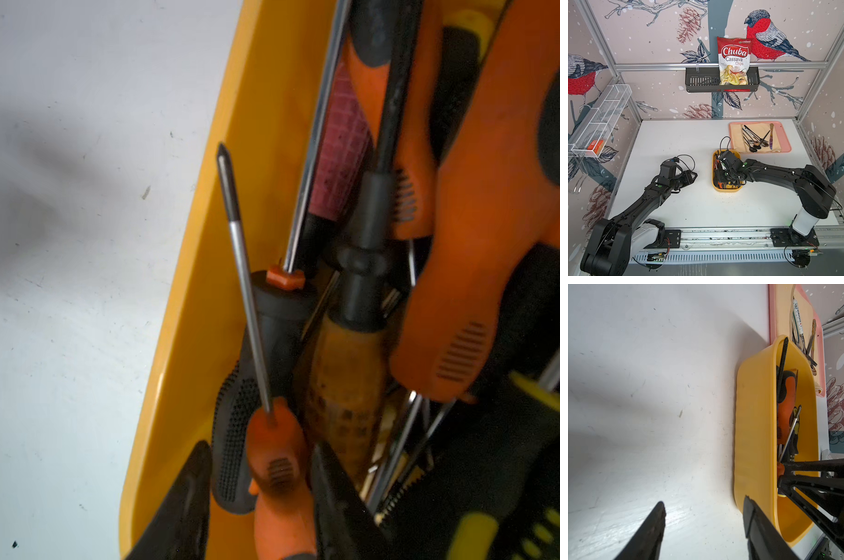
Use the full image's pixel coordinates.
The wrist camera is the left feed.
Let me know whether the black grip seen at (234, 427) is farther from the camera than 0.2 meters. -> nope
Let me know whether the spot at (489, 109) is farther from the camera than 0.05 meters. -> yep
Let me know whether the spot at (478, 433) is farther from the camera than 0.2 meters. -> nope
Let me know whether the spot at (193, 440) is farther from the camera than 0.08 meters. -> yep
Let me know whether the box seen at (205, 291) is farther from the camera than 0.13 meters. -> nope
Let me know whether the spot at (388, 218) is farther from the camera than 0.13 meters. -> nope
